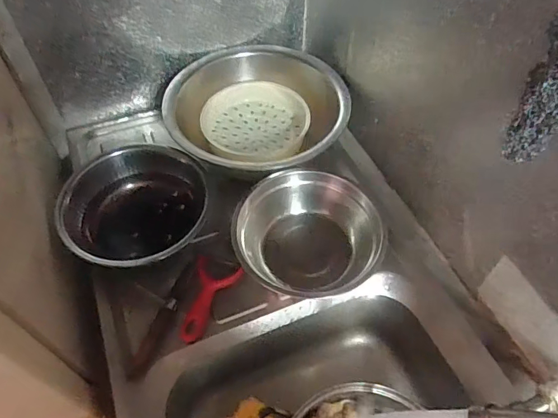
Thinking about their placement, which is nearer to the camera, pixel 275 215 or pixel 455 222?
pixel 455 222

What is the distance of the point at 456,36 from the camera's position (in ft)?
1.760

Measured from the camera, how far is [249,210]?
0.700 meters

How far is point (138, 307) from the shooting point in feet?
2.240

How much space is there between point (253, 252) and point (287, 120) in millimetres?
348

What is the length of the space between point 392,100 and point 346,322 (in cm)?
39.4

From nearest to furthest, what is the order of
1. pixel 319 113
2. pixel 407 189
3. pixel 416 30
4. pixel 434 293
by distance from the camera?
pixel 416 30 → pixel 434 293 → pixel 407 189 → pixel 319 113

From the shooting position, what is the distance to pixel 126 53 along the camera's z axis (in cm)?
83.4

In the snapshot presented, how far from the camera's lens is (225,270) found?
69.3 centimetres

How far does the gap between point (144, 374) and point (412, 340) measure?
0.464 meters

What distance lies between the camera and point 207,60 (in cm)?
88.0

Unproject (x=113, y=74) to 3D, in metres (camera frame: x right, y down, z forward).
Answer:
(-0.323, -0.264, 0.852)

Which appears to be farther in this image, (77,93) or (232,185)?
(77,93)

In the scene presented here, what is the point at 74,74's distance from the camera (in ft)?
2.705

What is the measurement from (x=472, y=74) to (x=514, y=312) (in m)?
0.320

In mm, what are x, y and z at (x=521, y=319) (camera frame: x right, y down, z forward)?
(324, 148, 582)

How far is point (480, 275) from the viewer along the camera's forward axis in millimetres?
642

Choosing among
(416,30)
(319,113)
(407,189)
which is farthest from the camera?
(319,113)

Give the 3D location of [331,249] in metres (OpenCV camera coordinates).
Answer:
(0.090, 0.070, 0.752)

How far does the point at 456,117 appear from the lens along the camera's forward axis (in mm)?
585

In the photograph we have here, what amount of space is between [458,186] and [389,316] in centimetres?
28.5

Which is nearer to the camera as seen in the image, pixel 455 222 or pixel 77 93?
pixel 455 222

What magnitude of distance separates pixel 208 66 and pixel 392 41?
1.226ft
